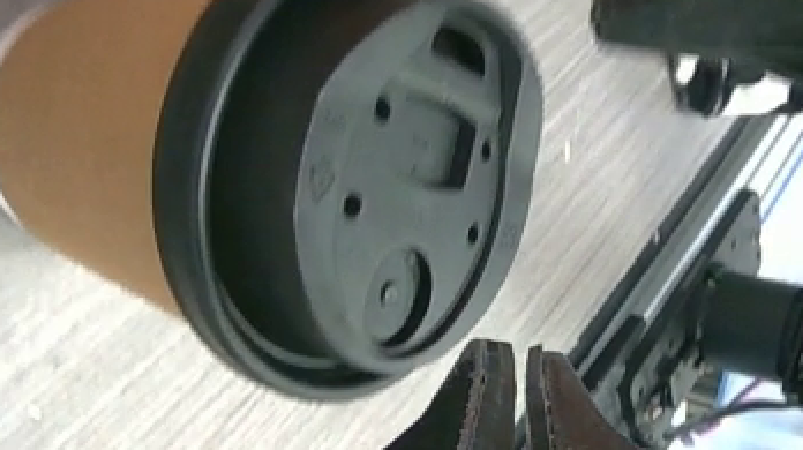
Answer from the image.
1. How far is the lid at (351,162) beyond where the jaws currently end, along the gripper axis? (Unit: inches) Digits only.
0.9
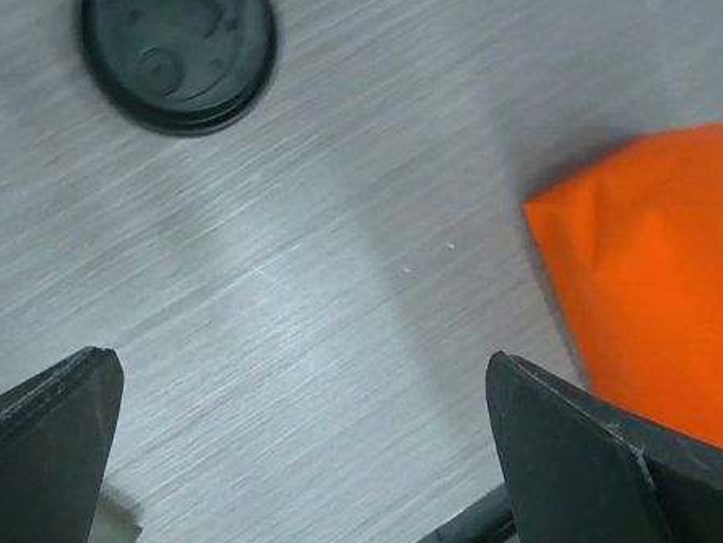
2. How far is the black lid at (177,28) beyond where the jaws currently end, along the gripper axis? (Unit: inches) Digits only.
6.7
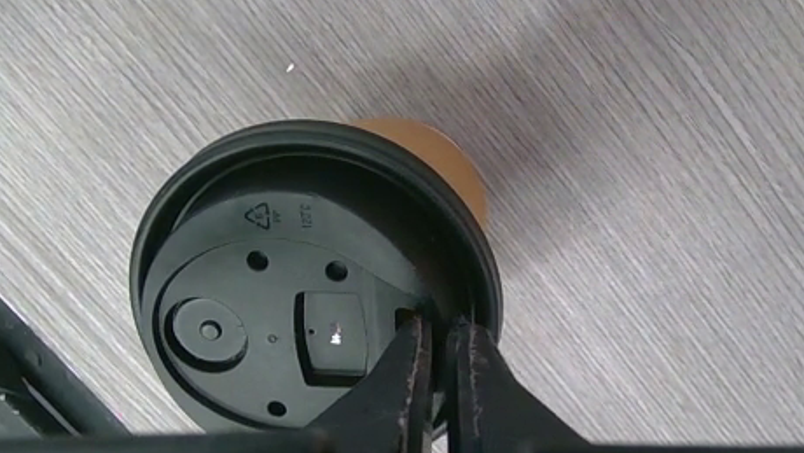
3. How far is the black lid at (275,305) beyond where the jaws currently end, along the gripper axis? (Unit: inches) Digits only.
0.3
